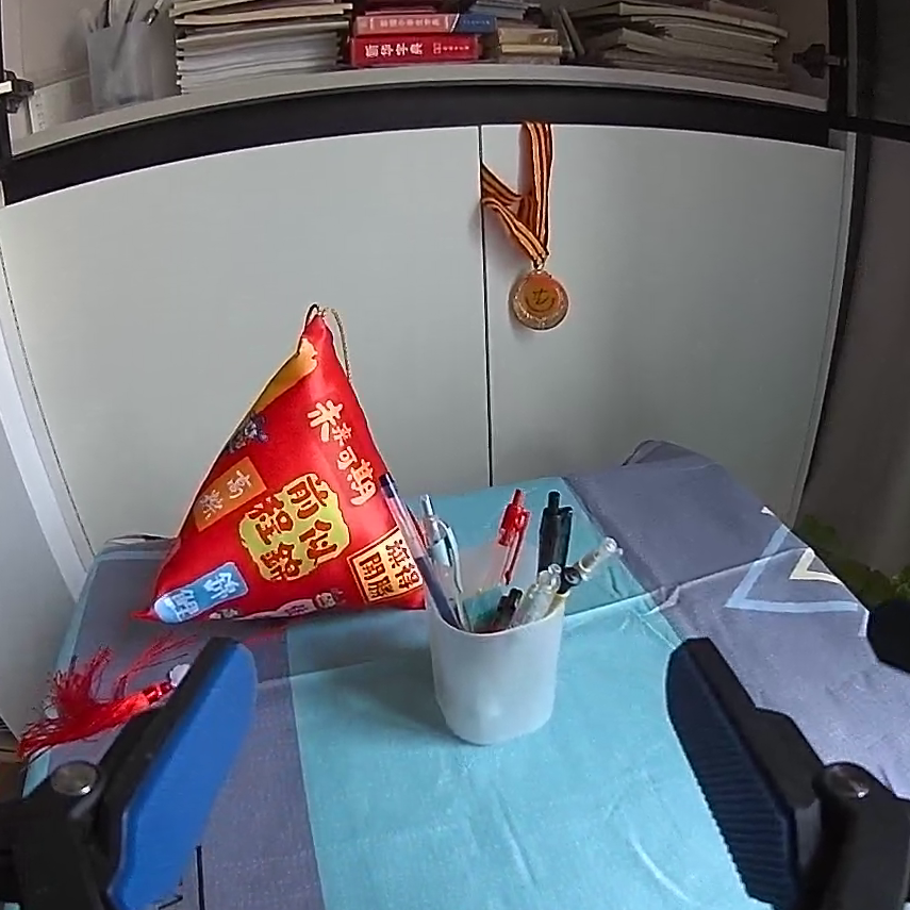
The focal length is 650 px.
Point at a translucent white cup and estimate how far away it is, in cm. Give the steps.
Pixel: (498, 676)
Endpoints: (433, 673), (557, 678)
Size in pixels = sqrt((557 - 433)**2 + (678 - 673)**2) = 124 px
Actual size ~ 6.6 cm
Distance = focal length * actual size / size in pixels = 650 * 6.6 / 124 = 34.6 cm
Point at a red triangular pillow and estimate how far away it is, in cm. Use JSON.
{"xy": [292, 523], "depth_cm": 37.5}
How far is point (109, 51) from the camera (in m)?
0.487
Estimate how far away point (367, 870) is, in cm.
27.9
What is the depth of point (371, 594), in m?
0.416
